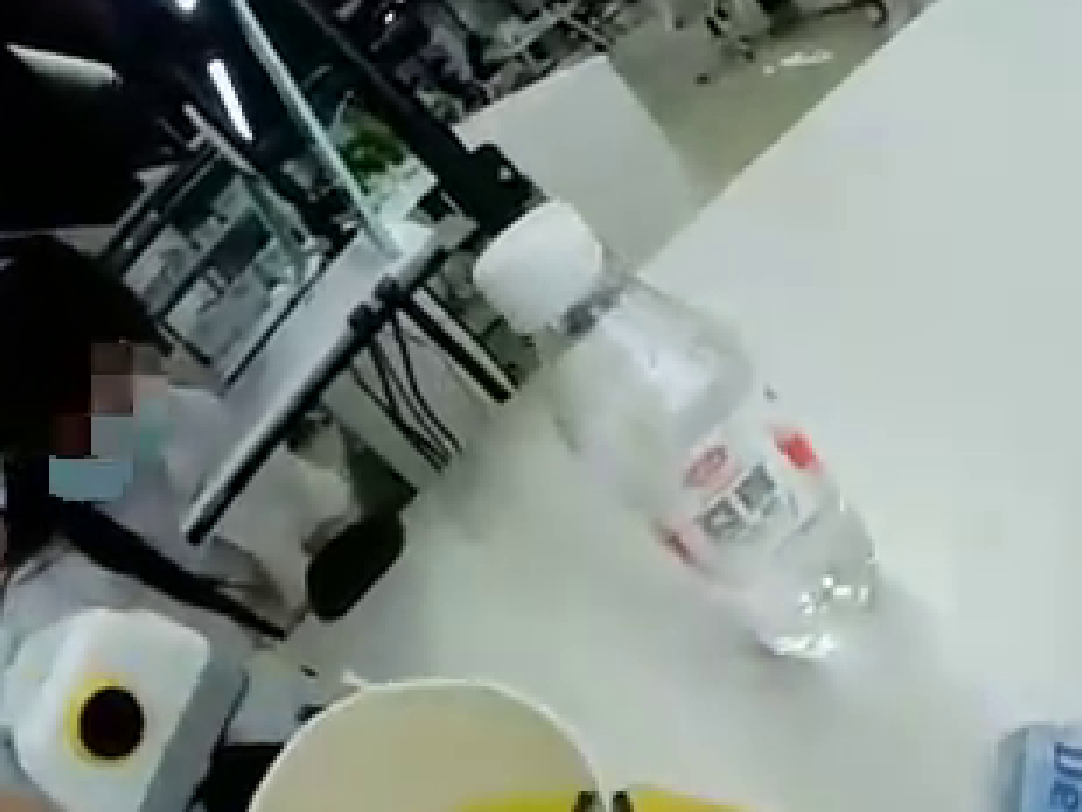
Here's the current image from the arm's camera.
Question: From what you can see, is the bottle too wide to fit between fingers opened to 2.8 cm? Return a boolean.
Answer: True

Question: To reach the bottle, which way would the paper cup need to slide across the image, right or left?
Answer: Right.

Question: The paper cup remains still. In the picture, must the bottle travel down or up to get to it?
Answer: Down.

